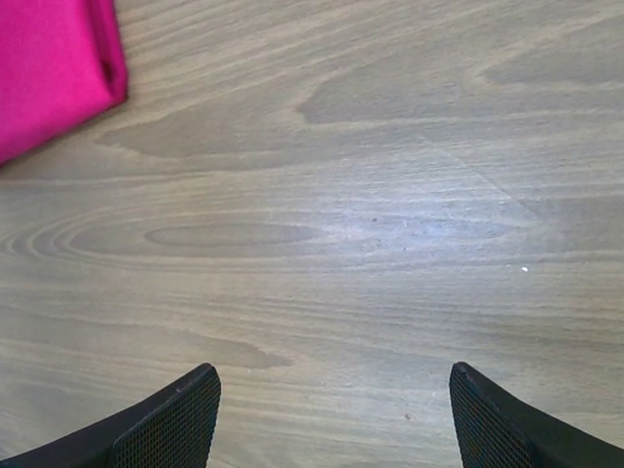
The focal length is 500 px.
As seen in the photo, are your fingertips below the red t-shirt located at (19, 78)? Yes.
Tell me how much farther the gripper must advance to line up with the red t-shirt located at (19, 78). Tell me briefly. Around 30.6 cm forward.
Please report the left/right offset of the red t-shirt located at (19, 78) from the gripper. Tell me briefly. Close to 25.1 cm to the left.
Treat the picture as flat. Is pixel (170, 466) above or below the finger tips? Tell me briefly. Pixel (170, 466) appears below the finger tips in the picture.
